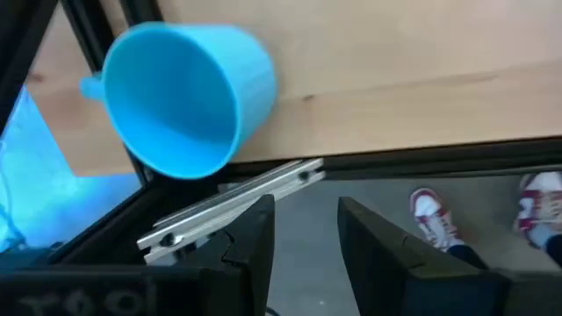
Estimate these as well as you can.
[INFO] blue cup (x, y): [183, 96]
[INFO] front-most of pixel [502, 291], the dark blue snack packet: no dark blue snack packet visible
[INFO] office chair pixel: can't see any office chair
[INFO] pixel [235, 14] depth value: 0.21m
